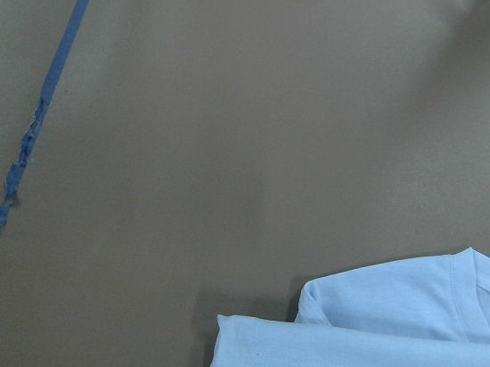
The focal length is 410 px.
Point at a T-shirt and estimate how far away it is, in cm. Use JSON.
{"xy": [461, 296], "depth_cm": 29.5}
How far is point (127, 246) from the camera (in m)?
0.288
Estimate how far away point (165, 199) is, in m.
0.303
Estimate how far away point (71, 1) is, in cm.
35.5
